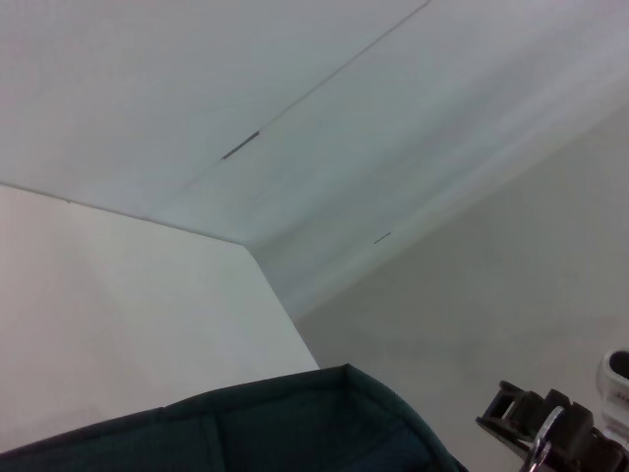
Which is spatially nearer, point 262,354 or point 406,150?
point 262,354

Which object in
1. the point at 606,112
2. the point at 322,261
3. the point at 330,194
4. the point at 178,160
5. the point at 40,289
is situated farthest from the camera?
the point at 606,112

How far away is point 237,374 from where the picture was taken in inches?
22.90

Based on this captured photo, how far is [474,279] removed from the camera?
1532 millimetres

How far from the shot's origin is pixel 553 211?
149.3 cm

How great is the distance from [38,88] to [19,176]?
93 mm

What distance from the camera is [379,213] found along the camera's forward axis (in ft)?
3.438

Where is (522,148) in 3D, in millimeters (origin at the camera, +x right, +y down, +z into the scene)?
(434, -182, 1221)

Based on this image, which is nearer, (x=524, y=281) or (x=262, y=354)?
(x=262, y=354)

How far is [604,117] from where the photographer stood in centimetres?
142.0

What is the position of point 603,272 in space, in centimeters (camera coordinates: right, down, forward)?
(72.1, 8.3, 147.4)

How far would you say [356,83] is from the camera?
22.09 inches

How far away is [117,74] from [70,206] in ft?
0.492

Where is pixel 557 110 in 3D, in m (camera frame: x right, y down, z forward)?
(0.446, -0.229, 1.081)

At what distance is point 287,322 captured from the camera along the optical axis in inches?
31.74

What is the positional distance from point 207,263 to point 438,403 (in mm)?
1069

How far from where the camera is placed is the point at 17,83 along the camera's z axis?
13.58 inches

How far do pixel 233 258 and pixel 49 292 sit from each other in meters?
0.358

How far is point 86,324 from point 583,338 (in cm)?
136.5

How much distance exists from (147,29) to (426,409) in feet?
4.560

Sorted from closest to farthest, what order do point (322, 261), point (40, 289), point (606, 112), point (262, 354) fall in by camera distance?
1. point (40, 289)
2. point (262, 354)
3. point (322, 261)
4. point (606, 112)

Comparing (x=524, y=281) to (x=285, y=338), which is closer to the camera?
(x=285, y=338)

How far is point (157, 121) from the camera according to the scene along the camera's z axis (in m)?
0.449
